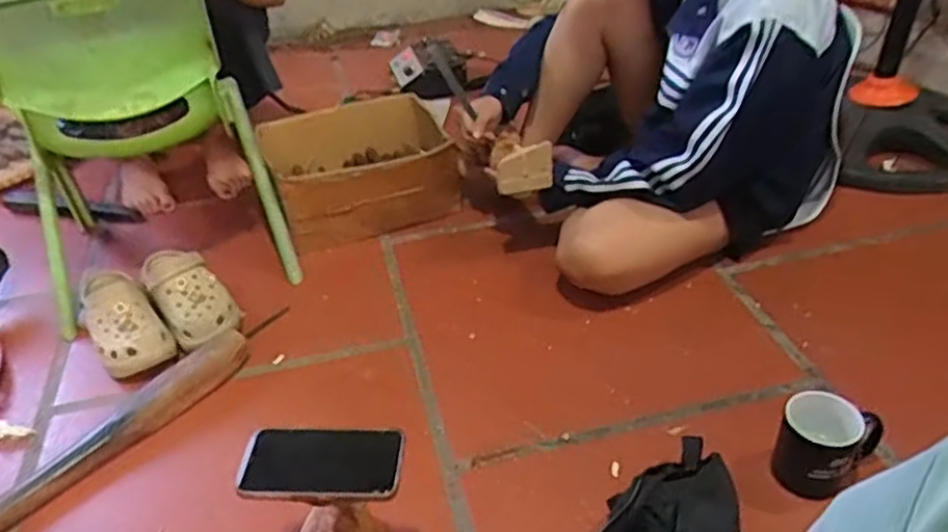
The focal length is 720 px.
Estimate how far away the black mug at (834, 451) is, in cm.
81.2
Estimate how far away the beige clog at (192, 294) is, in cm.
108.2
